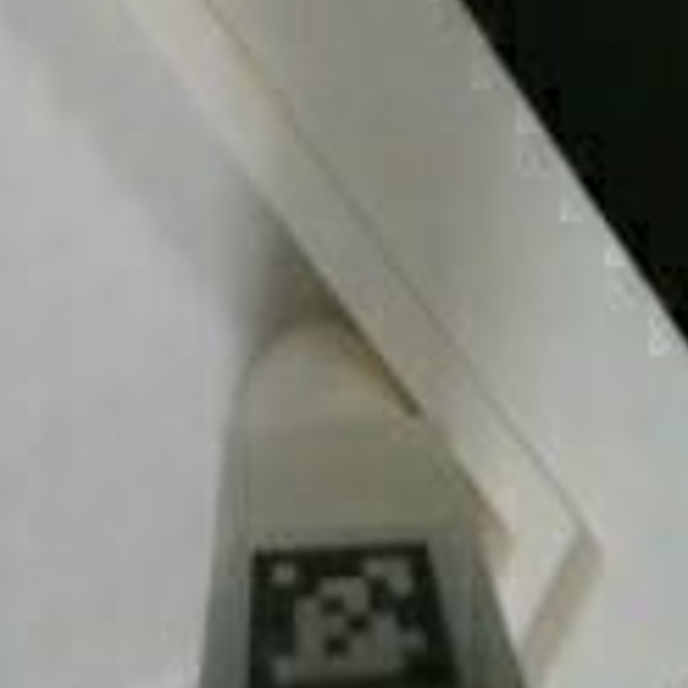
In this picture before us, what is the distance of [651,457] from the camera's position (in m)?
0.13

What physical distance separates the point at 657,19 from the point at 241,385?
75 millimetres

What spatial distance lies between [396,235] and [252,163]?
0.066ft

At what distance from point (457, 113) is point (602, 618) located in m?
0.05

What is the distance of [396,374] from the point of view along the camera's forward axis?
12.3 cm

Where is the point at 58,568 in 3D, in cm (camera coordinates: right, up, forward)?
(-4.8, -2.1, 14.5)

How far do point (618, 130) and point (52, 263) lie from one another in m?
0.09

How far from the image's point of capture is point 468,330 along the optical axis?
0.400 feet

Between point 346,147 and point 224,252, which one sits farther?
point 224,252

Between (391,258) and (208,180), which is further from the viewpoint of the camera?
(208,180)

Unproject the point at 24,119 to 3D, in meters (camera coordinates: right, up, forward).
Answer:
(-0.049, 0.020, 0.135)

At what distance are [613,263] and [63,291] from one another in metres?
0.08

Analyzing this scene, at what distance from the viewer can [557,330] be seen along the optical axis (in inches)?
4.86

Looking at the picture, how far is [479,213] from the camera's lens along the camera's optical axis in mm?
120

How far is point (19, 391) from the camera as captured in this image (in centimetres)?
14.0

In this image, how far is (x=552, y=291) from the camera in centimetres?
12.3

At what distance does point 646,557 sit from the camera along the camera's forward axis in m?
0.13

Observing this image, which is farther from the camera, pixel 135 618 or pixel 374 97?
pixel 135 618

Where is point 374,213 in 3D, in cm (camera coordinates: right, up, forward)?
(0.4, 1.0, 11.8)

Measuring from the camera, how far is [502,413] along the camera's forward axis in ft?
0.41

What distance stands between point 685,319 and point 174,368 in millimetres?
87
